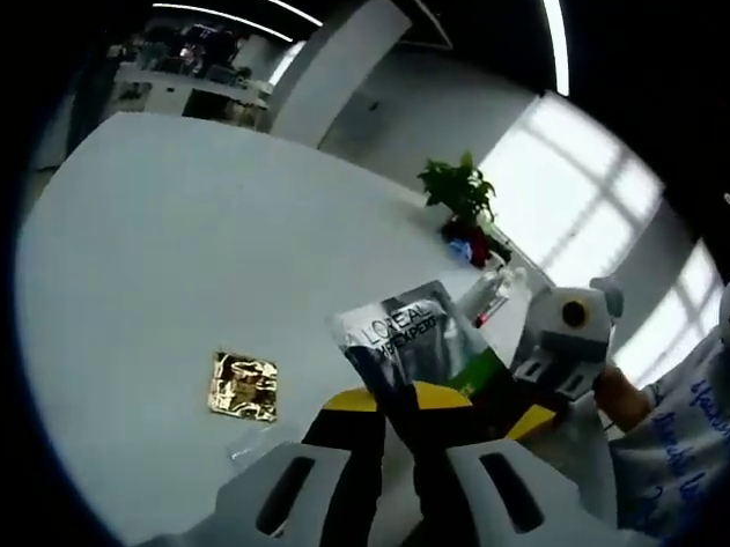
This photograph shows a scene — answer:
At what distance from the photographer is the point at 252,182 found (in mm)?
483

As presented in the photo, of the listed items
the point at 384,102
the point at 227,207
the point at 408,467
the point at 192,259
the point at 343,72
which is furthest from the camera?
the point at 384,102

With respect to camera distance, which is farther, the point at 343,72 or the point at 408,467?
the point at 343,72

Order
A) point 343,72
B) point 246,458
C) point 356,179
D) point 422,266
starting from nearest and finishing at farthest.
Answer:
point 246,458, point 422,266, point 356,179, point 343,72

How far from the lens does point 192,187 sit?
34.5 cm

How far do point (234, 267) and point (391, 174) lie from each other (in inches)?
107.33

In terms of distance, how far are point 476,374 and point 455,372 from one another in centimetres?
1.7

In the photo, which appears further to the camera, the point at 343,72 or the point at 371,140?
the point at 371,140

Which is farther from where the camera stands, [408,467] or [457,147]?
[457,147]

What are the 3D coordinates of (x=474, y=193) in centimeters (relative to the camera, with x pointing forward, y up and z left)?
(93.8, 34.8, -46.4)

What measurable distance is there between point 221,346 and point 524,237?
244.3 cm

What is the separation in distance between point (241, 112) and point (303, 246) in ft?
11.57

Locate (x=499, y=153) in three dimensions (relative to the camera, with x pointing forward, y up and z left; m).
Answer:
(1.991, 1.238, -1.318)

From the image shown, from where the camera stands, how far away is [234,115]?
2479 mm

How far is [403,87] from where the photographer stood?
2.46 metres

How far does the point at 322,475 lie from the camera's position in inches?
1.79

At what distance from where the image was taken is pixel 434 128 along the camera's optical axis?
2.34 m

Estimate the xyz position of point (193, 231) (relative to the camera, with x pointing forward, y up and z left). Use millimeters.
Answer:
(281, 60, 243)

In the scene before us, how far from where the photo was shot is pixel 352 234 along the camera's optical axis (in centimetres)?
54.7

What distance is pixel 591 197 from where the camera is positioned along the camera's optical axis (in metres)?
1.48

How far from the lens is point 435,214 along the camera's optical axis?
105.7cm

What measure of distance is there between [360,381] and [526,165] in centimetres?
252.5

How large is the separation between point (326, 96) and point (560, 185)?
2577 millimetres
